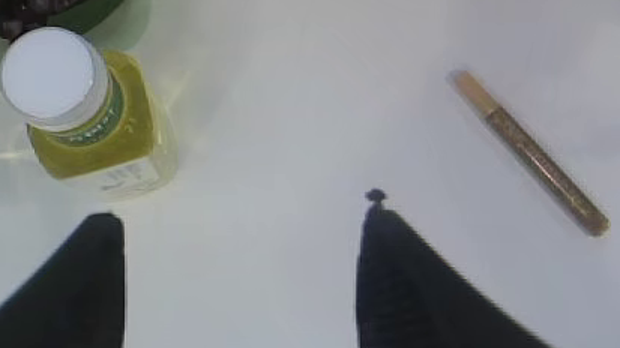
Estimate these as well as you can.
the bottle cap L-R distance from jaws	left: 7.2 cm
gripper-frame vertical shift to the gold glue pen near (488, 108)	down: 12.5 cm
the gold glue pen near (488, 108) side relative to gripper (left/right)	right
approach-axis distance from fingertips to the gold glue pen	34.2 cm
